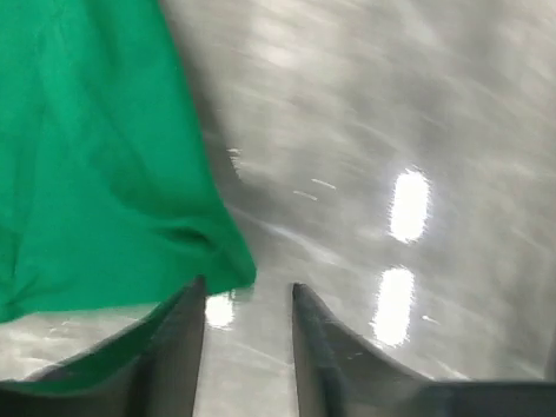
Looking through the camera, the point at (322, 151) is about 9.1 inches away.
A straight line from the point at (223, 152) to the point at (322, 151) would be 1.9 inches long.
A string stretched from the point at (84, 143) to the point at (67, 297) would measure 3.3 inches.
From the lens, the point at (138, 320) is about 9.8 inches away.
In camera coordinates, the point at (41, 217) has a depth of 9.5 inches.
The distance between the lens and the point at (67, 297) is 9.7 inches.
